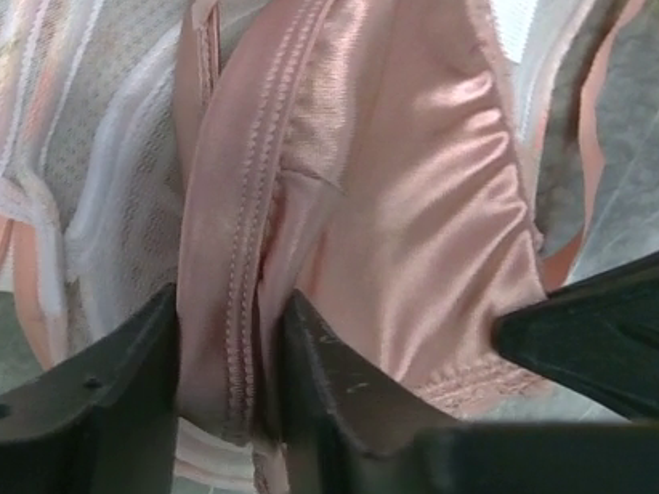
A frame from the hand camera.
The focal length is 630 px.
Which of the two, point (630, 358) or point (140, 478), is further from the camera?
In this photo, of point (630, 358) and point (140, 478), the more distant one is point (630, 358).
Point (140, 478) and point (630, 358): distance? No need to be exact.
A straight line from point (140, 478) to point (630, 358) would be 6 inches long.
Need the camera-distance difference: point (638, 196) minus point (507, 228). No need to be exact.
Along the optical axis, point (638, 196) is offset behind point (507, 228) by 4 inches.
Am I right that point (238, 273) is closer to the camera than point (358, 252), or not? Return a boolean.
True
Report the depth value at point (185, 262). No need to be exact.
The z-distance from the camera to point (185, 262) is 5 inches.
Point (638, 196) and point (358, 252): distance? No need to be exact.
The estimated distance from point (358, 252) to point (638, 196) is 7 inches.
